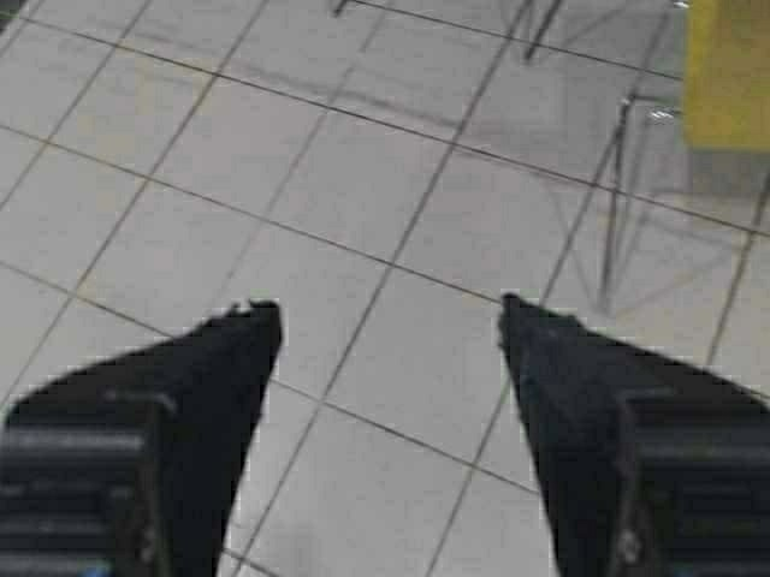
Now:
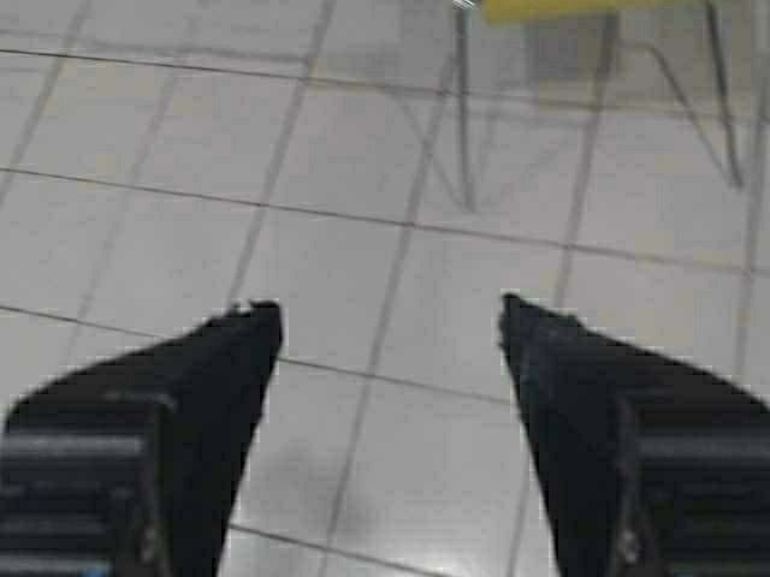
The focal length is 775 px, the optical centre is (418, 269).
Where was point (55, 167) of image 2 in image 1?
[191, 185]
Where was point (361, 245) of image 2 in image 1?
[486, 327]
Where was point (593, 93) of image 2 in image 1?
[754, 217]
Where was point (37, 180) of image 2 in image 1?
[171, 194]
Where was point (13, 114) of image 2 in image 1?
[160, 124]
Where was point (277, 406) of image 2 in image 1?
[372, 476]
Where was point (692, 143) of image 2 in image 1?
out of view
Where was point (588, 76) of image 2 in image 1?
[752, 199]
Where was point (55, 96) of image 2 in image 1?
[204, 114]
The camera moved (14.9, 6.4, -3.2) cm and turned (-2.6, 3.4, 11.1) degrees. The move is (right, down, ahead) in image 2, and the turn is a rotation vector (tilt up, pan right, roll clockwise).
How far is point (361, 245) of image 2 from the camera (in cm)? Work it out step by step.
In image 1: (486, 327)
Lens distortion: small
Corrected for the turn = (486, 327) rotated by (2.6, -3.4, -11.1) degrees = (446, 282)
Disparity in x = 446 − 361 = 85 px
Pixels from centre = 446 − 418 = 28 px
Depth = (focal length × move right − pixels from centre × move ahead) ÷ disparity = (775 × 14.9 − 28 × (-3.2)) ÷ 85 = (11547.5 − (-89.6)) ÷ 85 = 11637.1 ÷ 85 = 136.9 cm
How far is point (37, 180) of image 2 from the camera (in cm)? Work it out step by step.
In image 1: (171, 194)
Lens distortion: small
Corrected for the turn = (171, 194) rotated by (2.6, -3.4, -11.1) degrees = (105, 211)
Disparity in x = 105 − 37 = 68 px
Pixels from centre = 105 − 418 = -313 px
Depth = (focal length × move right − pixels from centre × move ahead) ÷ disparity = (775 × 14.9 − (-313) × (-3.2)) ÷ 68 = (11547.5 − 1001.6) ÷ 68 = 10545.9 ÷ 68 = 155.1 cm
